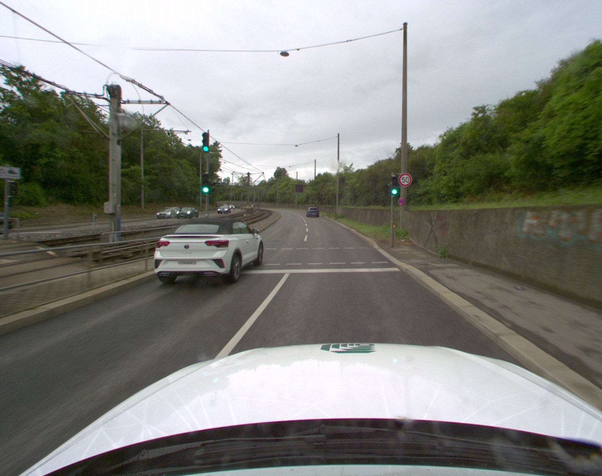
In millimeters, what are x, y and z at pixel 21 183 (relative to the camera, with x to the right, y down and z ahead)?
(-23591, -4718, 31464)

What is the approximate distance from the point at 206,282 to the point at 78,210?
34344 millimetres

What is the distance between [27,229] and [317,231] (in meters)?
20.4

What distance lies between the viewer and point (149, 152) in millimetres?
50821

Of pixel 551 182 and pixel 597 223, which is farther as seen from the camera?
pixel 551 182

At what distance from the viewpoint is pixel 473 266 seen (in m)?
8.55

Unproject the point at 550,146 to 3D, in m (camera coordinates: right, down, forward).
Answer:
(6.25, -2.25, 7.31)

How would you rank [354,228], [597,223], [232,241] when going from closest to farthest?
[597,223] → [232,241] → [354,228]

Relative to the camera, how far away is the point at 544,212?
5.74 m

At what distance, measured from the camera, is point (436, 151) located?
16.3 m

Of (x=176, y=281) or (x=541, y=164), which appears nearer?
(x=176, y=281)

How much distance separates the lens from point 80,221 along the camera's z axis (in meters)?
34.0

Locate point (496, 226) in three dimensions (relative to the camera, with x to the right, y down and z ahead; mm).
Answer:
(4867, -262, 7512)

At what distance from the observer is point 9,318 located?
17.5 feet

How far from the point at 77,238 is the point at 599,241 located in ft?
67.2

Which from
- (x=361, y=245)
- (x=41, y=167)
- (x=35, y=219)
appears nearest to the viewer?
(x=361, y=245)

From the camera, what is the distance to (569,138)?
635cm

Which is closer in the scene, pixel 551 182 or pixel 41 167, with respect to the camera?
pixel 551 182

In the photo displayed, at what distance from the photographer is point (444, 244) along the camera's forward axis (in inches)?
428

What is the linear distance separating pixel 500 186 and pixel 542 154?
324 centimetres

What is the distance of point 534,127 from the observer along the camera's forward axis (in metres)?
8.15

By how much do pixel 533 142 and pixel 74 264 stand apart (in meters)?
12.6

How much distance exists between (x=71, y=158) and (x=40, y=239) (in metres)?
19.9
